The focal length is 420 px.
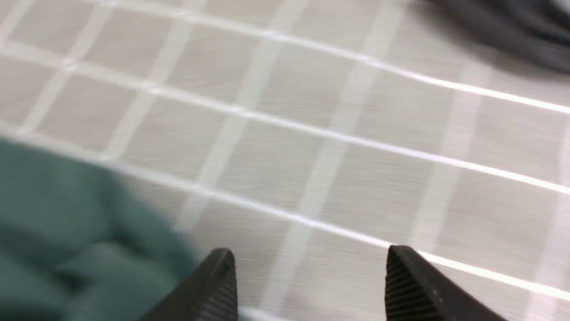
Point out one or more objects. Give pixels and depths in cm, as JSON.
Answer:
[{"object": "green fabric", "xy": [61, 234], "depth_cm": 17.1}]

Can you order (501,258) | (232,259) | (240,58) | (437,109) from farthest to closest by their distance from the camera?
(240,58) → (437,109) → (501,258) → (232,259)

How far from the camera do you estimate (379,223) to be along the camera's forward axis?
16.2 cm

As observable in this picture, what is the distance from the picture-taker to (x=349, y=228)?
16.2 centimetres

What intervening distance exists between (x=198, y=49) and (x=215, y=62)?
12mm

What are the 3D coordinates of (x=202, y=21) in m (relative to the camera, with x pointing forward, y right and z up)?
(0.206, -0.040, 0.067)

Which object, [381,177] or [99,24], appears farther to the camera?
[99,24]

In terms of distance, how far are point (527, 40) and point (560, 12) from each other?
0.051 ft

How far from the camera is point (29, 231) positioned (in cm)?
17.3

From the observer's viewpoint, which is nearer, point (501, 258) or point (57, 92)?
point (501, 258)

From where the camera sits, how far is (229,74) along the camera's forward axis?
0.635 ft

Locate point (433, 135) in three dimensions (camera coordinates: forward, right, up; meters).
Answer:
(0.171, 0.061, 0.010)

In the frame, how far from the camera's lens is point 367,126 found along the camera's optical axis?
17.6 centimetres

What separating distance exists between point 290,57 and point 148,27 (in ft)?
0.240

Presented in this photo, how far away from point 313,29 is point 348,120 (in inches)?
1.95

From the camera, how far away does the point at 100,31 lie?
21.1 cm

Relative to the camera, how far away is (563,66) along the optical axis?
17.2 centimetres

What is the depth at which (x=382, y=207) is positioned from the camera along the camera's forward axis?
0.164 metres
